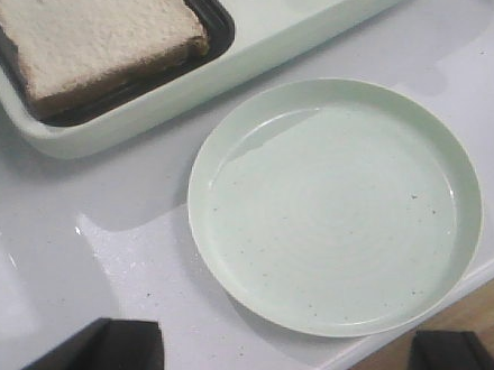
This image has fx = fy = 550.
the plate @ <336, 200> span across = 18.3 cm
the bread @ <79, 44> depth estimate = 32.7 cm
